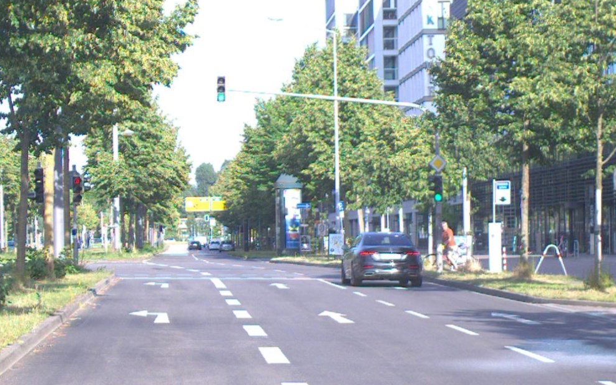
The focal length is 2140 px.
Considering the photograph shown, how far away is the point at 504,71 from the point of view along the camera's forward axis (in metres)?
53.8

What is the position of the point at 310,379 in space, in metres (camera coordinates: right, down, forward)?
(0.02, 1.86, 21.39)

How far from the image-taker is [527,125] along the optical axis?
53893 mm

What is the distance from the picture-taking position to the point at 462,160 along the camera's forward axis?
67.9 metres

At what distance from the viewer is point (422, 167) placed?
74463 millimetres

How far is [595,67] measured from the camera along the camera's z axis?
4488 cm

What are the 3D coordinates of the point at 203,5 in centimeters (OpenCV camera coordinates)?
(-265, -474, 5450)

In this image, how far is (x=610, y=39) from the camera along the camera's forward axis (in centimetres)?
4425

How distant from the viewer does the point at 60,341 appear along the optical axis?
1092 inches

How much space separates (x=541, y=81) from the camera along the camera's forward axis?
146 feet

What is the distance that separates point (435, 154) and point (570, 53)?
2821 centimetres

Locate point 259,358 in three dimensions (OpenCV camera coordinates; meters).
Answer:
(-0.55, 1.91, 24.64)

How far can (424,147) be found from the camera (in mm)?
73718
